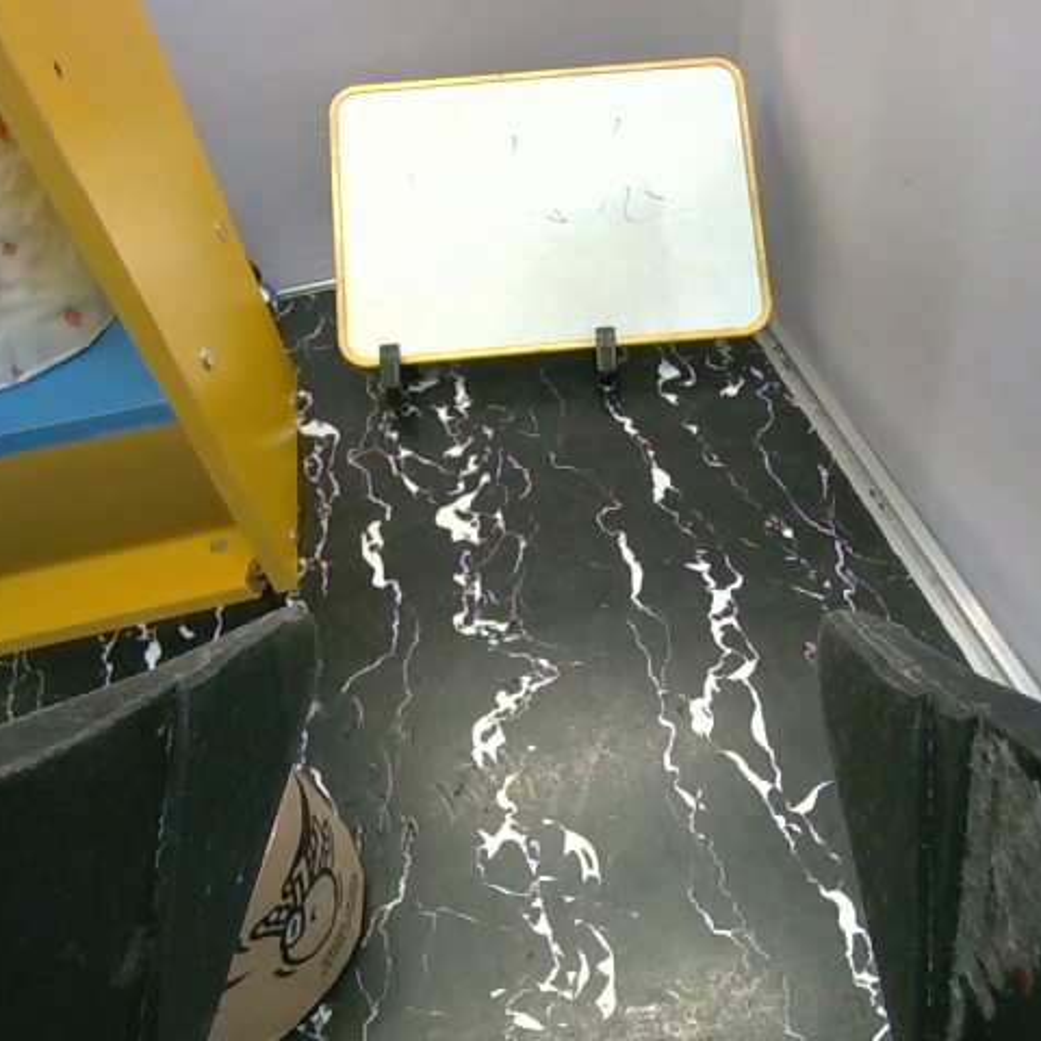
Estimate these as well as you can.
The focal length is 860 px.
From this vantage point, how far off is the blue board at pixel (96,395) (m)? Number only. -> 0.385
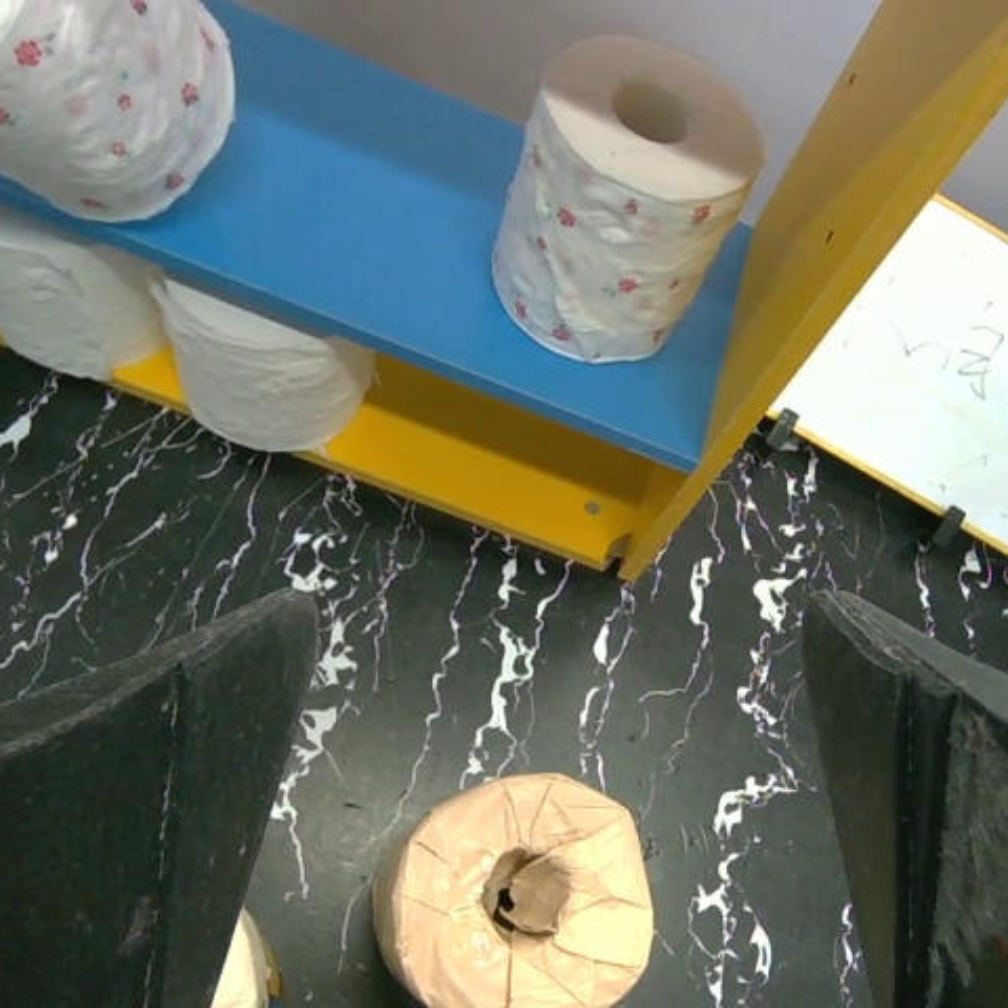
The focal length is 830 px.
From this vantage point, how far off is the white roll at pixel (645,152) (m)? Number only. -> 0.351
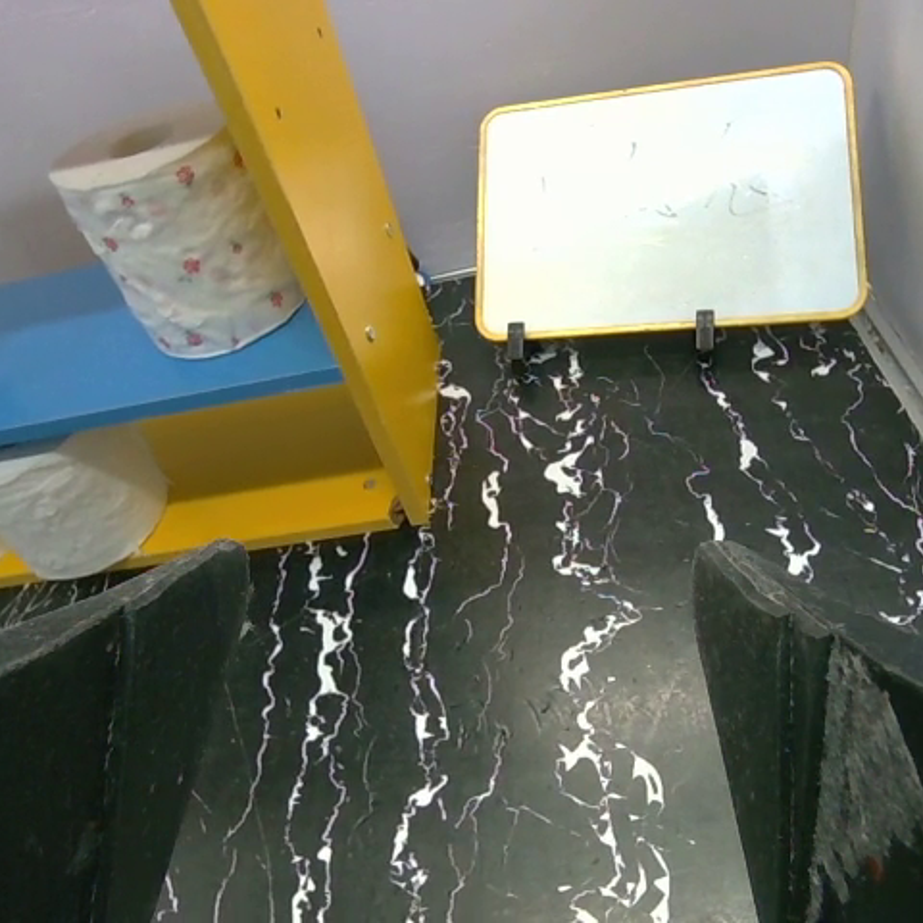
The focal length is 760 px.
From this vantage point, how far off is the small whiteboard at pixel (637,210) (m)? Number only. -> 0.603
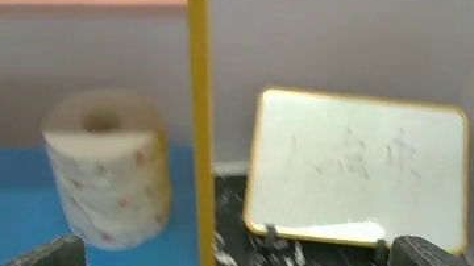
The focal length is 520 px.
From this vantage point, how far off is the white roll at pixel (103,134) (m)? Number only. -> 0.456
